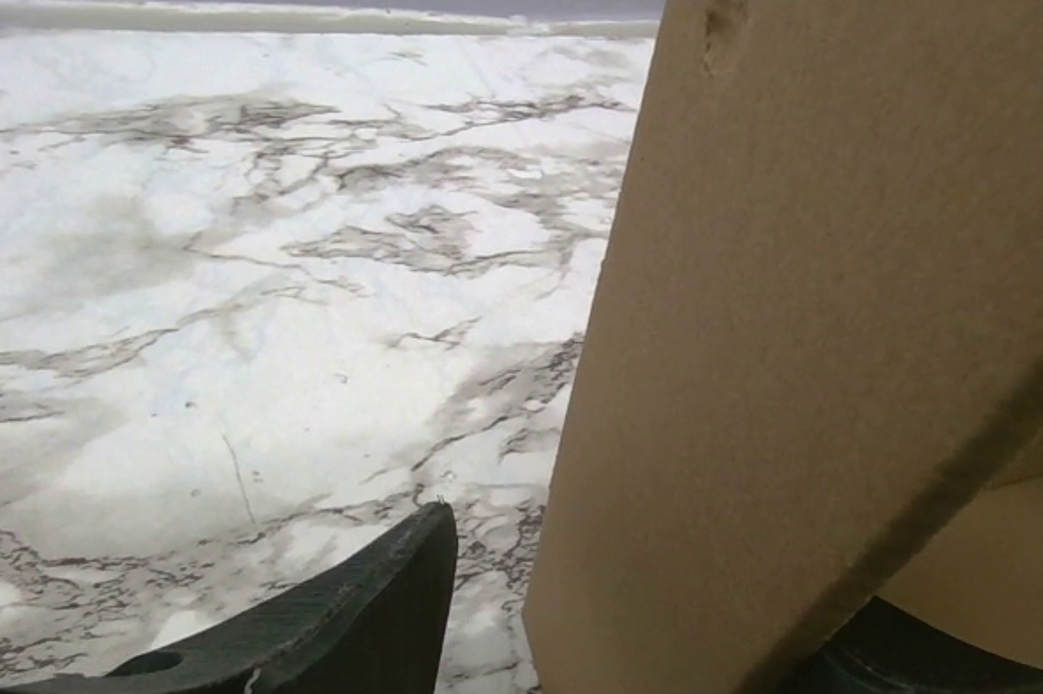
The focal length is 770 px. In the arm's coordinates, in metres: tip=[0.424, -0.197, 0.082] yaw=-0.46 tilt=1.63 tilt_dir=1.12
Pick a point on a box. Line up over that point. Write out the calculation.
Box: pixel (982, 272)
Spot straight below the gripper: (586, 518)
Error right in the image ~ 0.013 m
Error up in the image ~ -0.043 m (measured in the arm's xy plane; from this camera angle, the point appears above the landing spot)
Image right, in the arm's axes = (cos(yaw), sin(yaw)) = (cos(-0.46), sin(-0.46)) = (0.896, -0.444)
Image up, in the arm's axes = (-sin(yaw), cos(yaw)) = (0.444, 0.896)
Move = error right * image right + error up * image up = 0.013 * (0.896, -0.444) + (-0.043) * (0.444, 0.896) = (-0.007, -0.044) m
New position = tip + move = (0.424, -0.197) + (-0.007, -0.044) = (0.417, -0.241) m
Distance to move = sqrt((-0.007)**2 + (-0.044)**2) = 0.045 m
Lined up before the move (within 0.02 m)? 0.045 >= 0.02, so no
